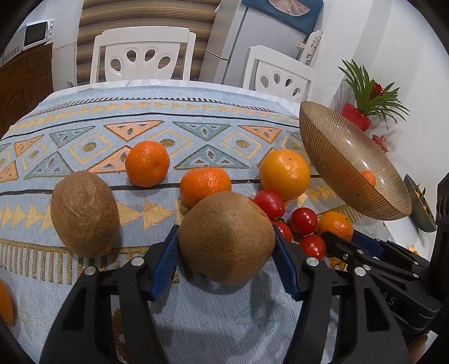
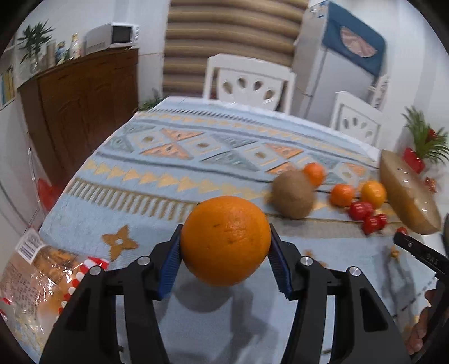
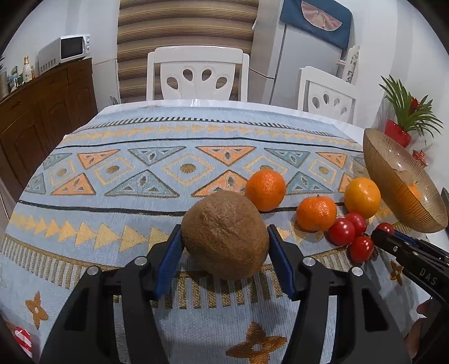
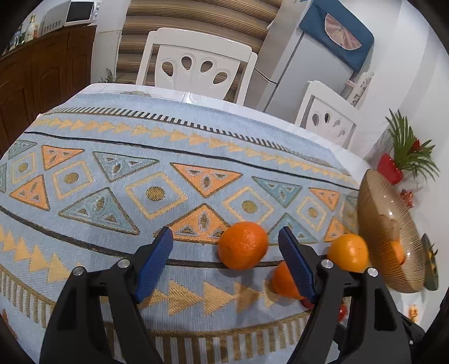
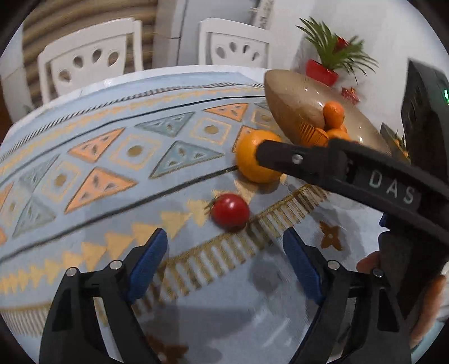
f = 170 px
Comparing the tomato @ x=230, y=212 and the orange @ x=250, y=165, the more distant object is the orange.
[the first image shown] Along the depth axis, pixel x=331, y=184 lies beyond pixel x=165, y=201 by 4 cm.
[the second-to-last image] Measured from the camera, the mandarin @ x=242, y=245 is 12 cm away.
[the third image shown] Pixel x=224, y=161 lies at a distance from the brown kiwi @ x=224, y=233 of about 14 cm.
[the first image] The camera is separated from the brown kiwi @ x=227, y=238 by 8 cm.
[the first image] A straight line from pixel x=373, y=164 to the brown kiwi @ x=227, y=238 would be 39 cm long.
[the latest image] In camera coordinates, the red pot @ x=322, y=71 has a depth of 52 cm.
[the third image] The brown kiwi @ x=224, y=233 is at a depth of 9 cm.
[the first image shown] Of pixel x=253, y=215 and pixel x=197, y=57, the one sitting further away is pixel x=197, y=57.
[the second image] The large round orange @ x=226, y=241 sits 8 cm from the camera.
